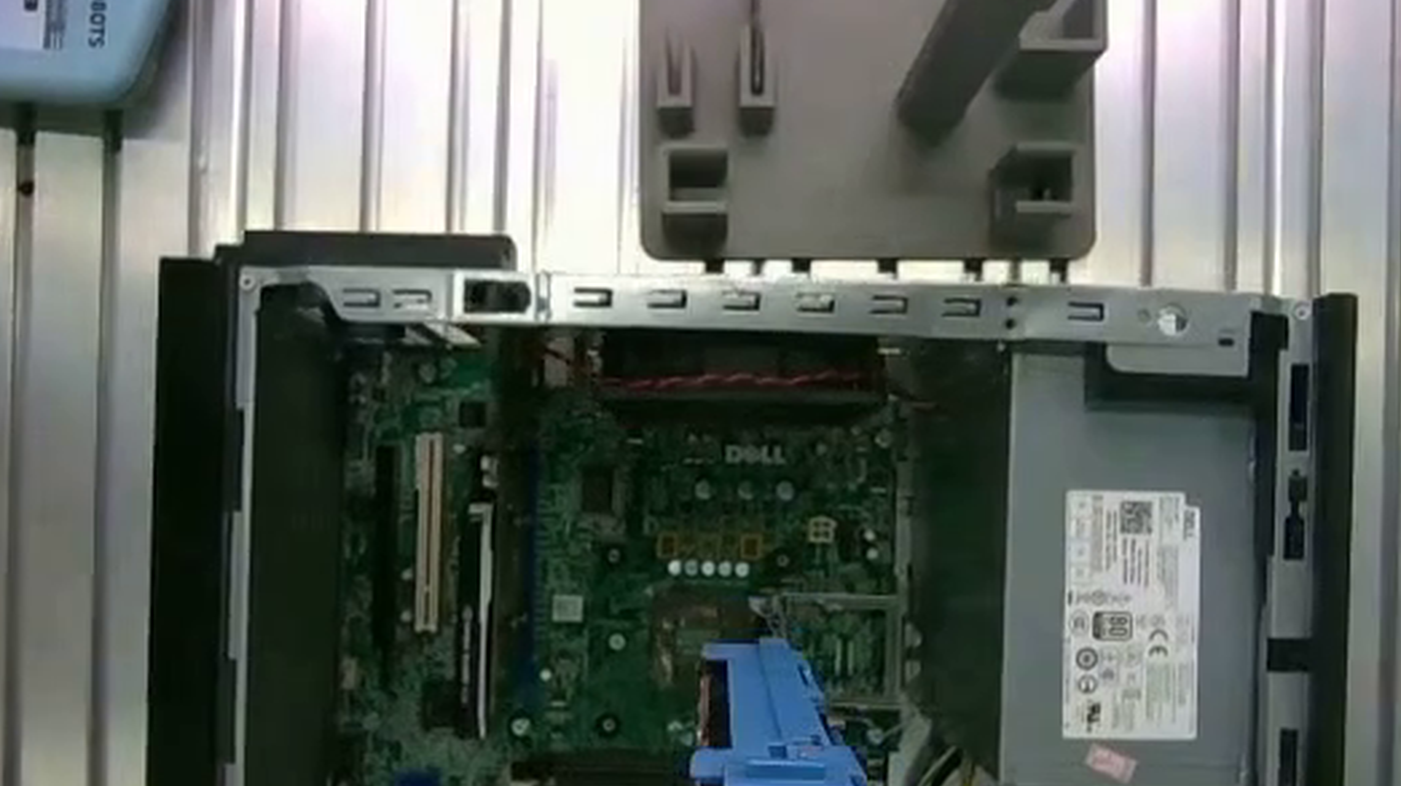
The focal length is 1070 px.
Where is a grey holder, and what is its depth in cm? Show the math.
Pixel: (873, 17)
Edge pixels: (642, 52), (1101, 52)
Apparent size = 1101 - 642 = 459 px
Physical size ≈ 19.9 cm
Distance from the camera = focal length * physical size / apparent size = 1070 * 19.9 / 459 = 46.4 cm
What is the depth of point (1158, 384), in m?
0.327
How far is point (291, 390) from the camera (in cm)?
36.6
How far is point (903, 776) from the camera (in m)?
0.479
